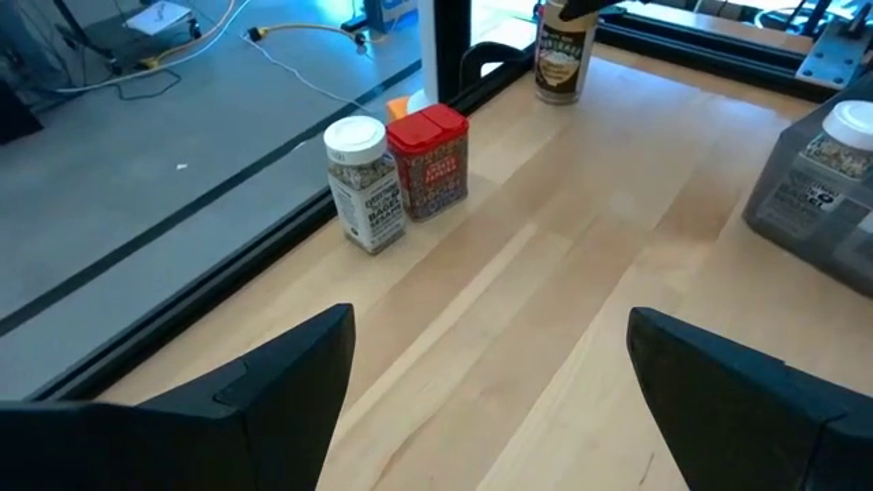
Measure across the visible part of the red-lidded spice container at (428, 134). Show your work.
True size ≈ 8.7 cm
Opposite edges: (422, 111), (447, 206)
Size in the image = √((447 − 422)² + (206 − 111)²) = 98 px
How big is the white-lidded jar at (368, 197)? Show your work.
True size ≈ 11.1 cm
Opposite edges: (348, 117), (381, 249)
Size in the image = √((381 − 348)² + (249 − 117)²) = 136 px
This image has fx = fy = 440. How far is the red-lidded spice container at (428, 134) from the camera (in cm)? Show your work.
Depth = focal length × true size / size in the image = 440 × 8.7 / 98 = 39.1 cm
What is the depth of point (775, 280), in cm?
35.0
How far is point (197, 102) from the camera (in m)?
2.24
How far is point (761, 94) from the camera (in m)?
0.52
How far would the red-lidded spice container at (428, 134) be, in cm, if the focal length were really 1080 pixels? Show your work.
Depth = focal length × true size / size in the image = 1080 × 8.7 / 98 = 95.9 cm
